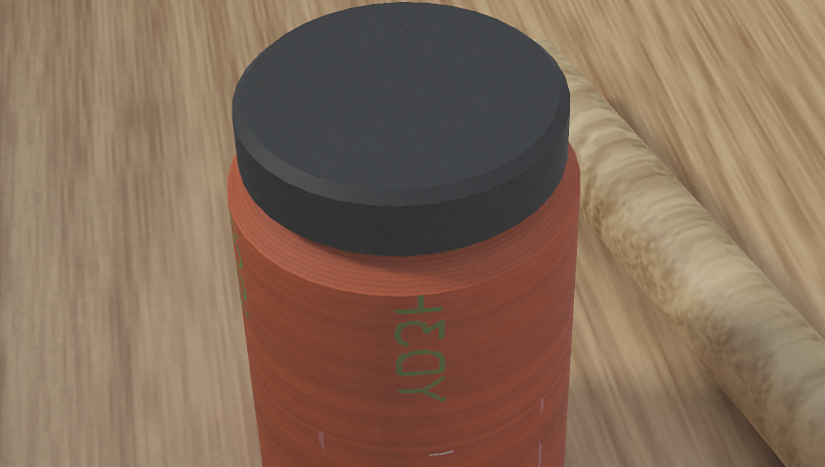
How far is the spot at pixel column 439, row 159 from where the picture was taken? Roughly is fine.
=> 27cm
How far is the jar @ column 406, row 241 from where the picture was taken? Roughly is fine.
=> 27cm
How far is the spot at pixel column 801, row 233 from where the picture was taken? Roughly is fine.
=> 42cm
